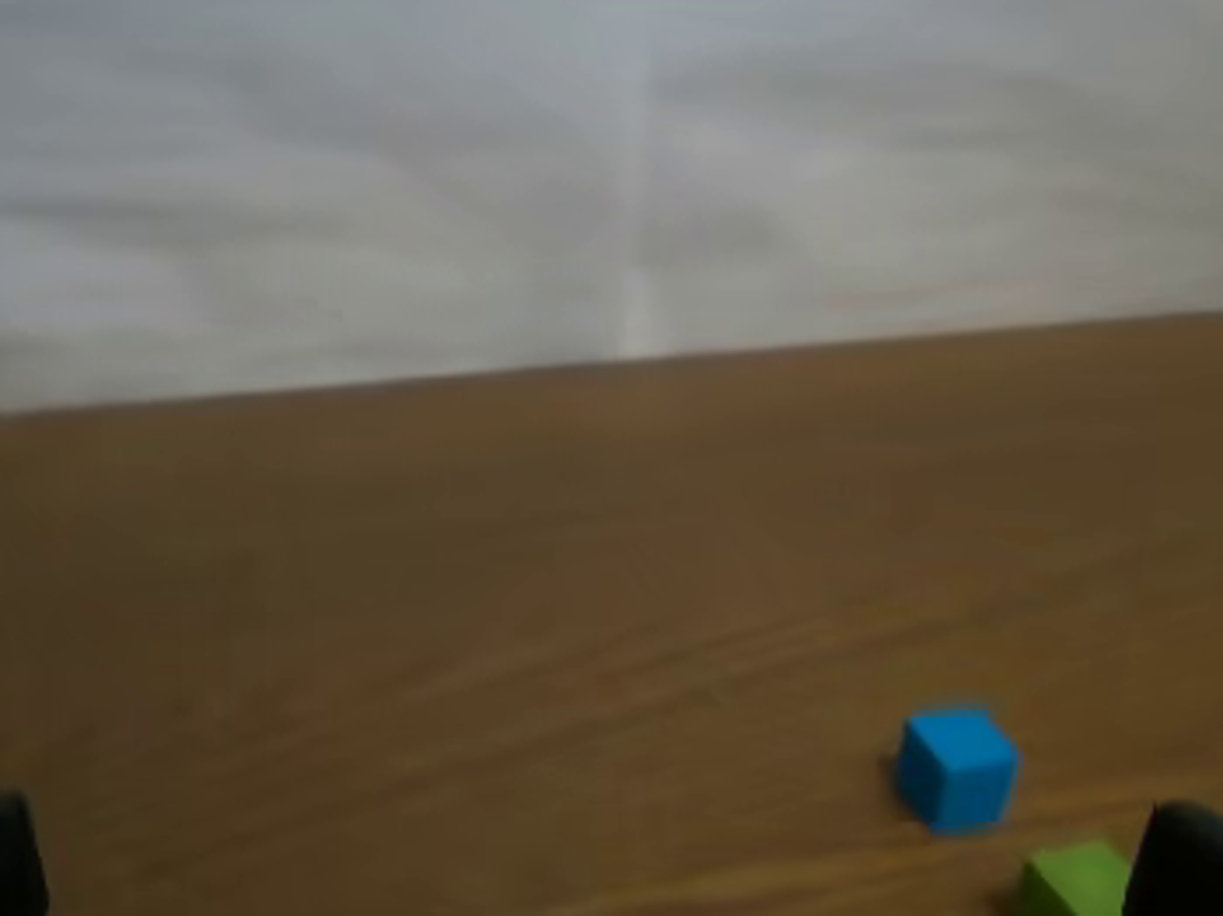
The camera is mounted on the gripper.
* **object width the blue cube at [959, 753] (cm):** 3.6
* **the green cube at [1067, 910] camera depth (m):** 0.308
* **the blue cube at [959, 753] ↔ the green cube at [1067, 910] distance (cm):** 5.9
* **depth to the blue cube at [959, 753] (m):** 0.357
